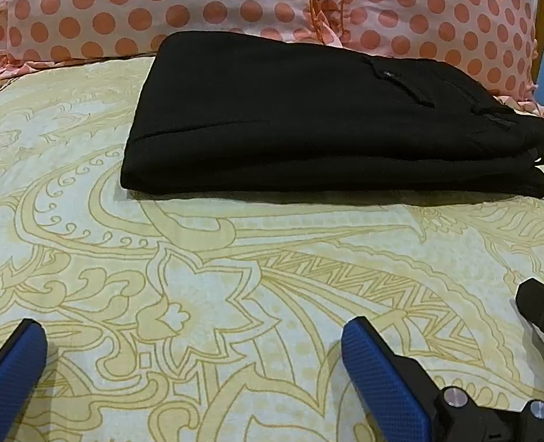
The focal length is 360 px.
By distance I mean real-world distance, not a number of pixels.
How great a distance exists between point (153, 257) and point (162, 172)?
48 millimetres

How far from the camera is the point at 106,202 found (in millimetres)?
162

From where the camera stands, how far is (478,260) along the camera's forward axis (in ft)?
0.541

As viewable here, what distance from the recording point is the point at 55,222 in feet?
0.480

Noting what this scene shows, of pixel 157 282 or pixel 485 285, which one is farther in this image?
pixel 485 285

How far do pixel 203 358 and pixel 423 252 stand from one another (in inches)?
4.51

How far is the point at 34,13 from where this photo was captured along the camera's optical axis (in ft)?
1.008

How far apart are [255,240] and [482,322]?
11.1 cm

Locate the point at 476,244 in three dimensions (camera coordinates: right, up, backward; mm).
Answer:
(115, -12, -175)

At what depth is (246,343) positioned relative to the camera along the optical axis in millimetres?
115

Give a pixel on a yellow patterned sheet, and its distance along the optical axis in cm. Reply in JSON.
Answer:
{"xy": [139, 287], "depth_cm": 12.7}

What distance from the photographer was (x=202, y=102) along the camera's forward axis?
213 millimetres

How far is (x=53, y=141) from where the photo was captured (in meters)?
0.204

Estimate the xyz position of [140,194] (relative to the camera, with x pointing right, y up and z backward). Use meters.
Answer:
(-0.067, 0.014, -0.171)

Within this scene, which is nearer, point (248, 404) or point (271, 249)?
point (248, 404)

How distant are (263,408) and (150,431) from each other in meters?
0.034

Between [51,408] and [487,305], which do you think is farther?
[487,305]

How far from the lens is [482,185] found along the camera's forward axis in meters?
0.216
